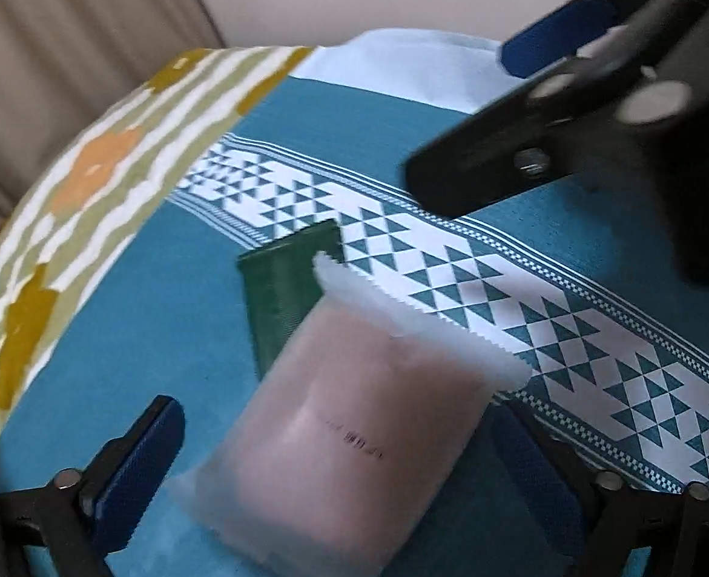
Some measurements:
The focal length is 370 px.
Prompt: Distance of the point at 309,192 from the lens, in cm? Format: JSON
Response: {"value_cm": 20.7}

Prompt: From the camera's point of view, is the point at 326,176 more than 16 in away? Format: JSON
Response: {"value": false}

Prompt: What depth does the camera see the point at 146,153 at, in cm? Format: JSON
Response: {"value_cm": 61.5}

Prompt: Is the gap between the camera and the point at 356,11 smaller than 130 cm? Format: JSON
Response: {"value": true}

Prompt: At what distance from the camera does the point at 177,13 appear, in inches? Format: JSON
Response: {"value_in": 34.7}

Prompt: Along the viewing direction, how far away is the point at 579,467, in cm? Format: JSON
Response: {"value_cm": 6.7}

